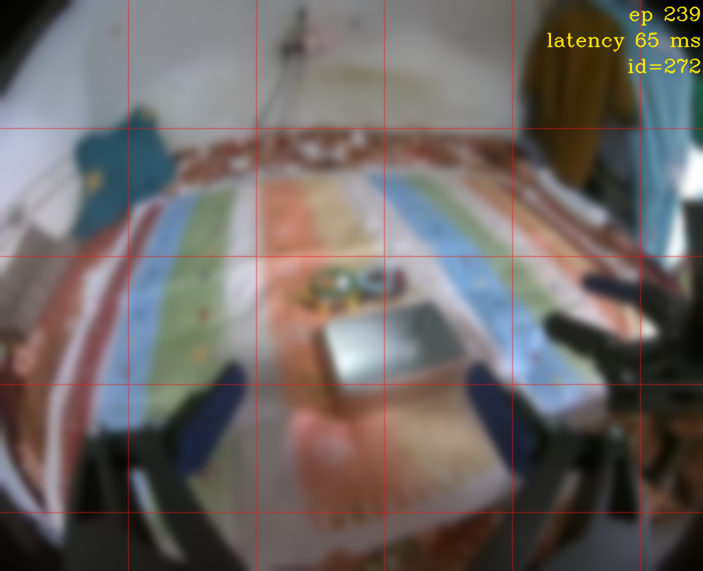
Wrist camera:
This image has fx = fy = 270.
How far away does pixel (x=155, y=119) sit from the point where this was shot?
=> 698mm.
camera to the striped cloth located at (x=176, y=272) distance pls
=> 416mm.
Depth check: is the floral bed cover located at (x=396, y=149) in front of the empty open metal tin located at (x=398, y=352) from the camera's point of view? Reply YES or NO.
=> NO.
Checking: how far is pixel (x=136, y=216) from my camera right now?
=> 552mm.
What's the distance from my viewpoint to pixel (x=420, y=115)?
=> 1008mm.
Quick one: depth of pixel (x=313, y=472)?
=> 217mm.
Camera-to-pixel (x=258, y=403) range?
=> 266mm.
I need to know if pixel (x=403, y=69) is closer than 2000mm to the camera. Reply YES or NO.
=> YES.
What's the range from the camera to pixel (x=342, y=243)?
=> 506mm.
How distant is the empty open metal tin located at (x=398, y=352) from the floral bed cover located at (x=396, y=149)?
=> 857mm.
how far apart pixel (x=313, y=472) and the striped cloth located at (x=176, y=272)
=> 408mm.
